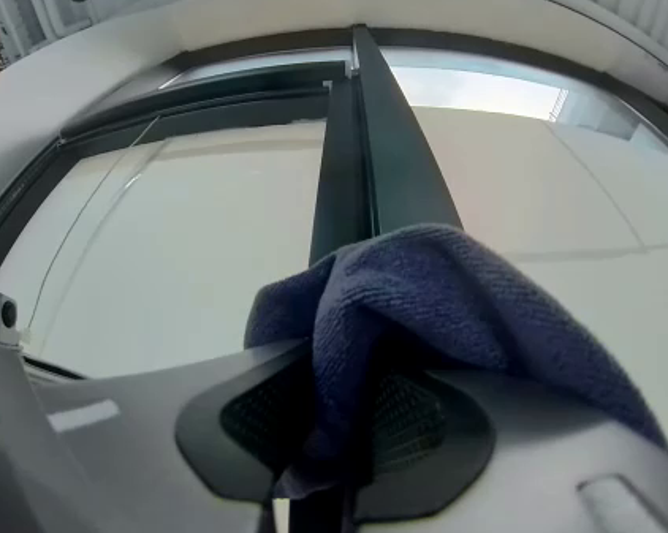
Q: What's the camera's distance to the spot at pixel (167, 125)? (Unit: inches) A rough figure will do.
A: About 16 inches from the camera.
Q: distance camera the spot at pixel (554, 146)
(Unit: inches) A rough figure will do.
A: Roughly 14 inches from the viewpoint.
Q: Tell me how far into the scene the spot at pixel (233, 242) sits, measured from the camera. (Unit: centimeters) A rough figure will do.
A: About 28 centimeters from the camera.
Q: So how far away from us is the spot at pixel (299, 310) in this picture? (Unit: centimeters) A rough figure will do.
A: Roughly 10 centimeters from the viewpoint.
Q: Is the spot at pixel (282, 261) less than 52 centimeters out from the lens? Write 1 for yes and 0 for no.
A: 1
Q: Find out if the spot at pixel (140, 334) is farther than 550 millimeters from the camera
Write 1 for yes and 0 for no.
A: 0
